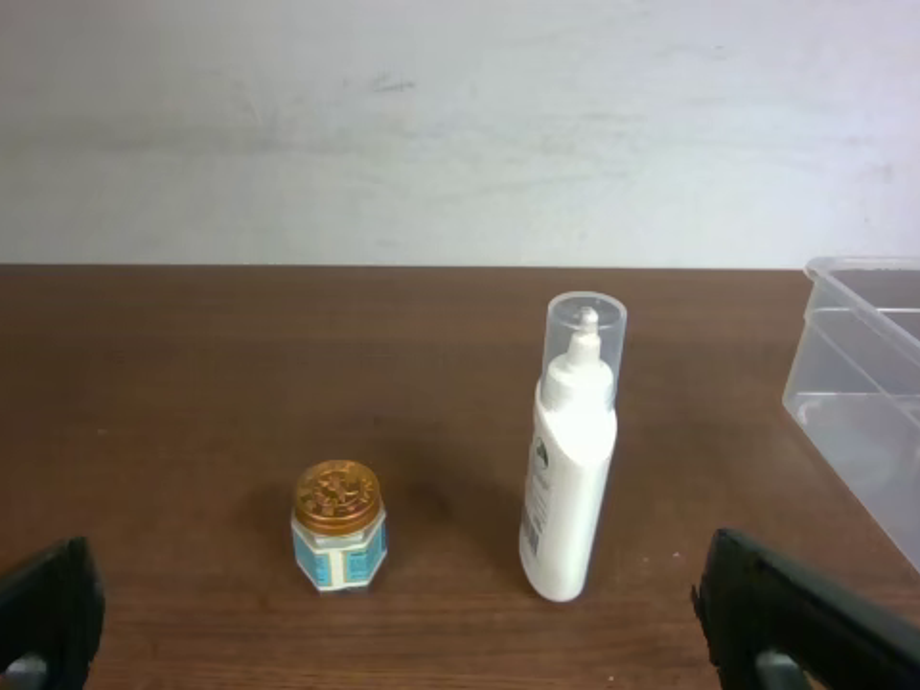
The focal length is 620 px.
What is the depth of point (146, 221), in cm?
62.5
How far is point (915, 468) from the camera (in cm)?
30.3
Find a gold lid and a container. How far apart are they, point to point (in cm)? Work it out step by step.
Gold lid: at (338, 505), depth ≈ 27.3 cm
Container: at (899, 395), depth ≈ 31.1 cm
Gap in the image plane ≈ 28.2 cm
Depth gap = 31.1 - 27.3 = 3.8 cm
Distance = √(gap in the image plane² + depth gap²) = √(28.2² + 3.8²) = 28.5 cm
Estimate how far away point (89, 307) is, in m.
0.562
